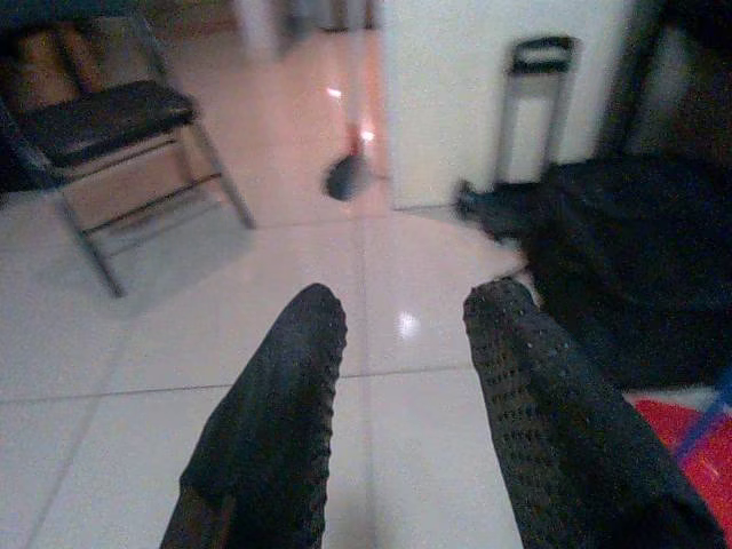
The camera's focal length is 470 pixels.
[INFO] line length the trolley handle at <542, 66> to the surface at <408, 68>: 11.6 in
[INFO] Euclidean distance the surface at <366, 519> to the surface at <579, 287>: 21.8 in
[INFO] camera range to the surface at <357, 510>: 30.5 in
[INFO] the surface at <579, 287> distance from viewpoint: 33.8 in
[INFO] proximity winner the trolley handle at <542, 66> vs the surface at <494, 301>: the surface at <494, 301>
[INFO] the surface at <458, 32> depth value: 40.2 in
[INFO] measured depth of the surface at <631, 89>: 41.1 in
